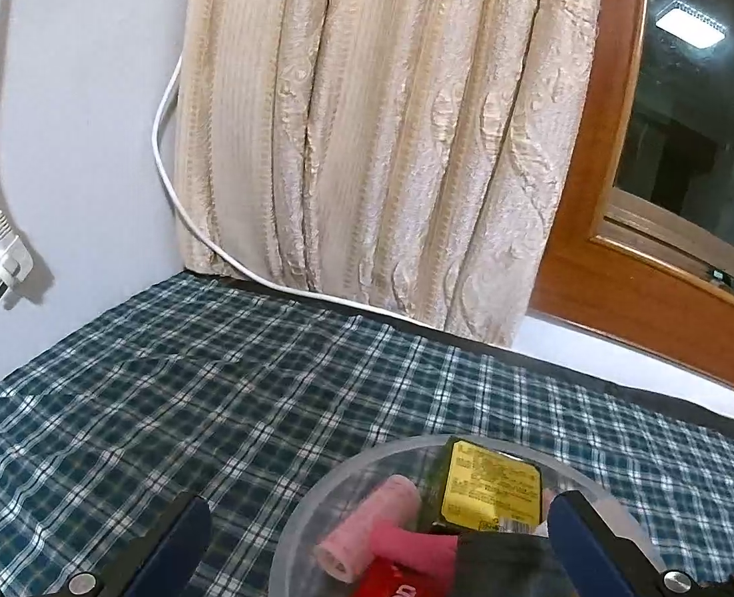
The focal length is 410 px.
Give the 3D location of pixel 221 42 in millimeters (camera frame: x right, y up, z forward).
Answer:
(-148, 271, 346)

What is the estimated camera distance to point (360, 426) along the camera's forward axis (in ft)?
0.973

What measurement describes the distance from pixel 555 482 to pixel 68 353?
0.425 m

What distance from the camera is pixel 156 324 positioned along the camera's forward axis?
1.254 ft

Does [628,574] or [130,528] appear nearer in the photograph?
[628,574]

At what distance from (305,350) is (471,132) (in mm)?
265

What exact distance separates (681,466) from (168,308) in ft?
1.868

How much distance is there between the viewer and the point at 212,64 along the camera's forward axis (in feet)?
1.191

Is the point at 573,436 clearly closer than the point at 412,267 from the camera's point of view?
Yes

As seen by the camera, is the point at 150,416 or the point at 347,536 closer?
the point at 347,536

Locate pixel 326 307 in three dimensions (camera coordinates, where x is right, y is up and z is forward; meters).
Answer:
(-0.047, -0.010, 0.477)

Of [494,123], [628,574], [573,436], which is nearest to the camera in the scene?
[628,574]

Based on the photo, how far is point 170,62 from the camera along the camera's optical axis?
37.6cm

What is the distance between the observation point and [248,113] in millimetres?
377

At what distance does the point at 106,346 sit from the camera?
0.335 meters

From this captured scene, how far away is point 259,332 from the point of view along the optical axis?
401 mm

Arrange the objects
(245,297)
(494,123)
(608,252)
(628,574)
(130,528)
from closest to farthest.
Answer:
(628,574) < (130,528) < (494,123) < (608,252) < (245,297)

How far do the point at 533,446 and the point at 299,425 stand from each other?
191 mm

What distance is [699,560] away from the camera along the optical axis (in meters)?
0.187

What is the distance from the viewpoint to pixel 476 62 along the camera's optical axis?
34.0 centimetres

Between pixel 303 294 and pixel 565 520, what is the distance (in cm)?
43.0

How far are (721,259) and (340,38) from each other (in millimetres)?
559

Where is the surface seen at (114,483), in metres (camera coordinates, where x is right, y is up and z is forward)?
(-0.158, -0.105, 0.198)
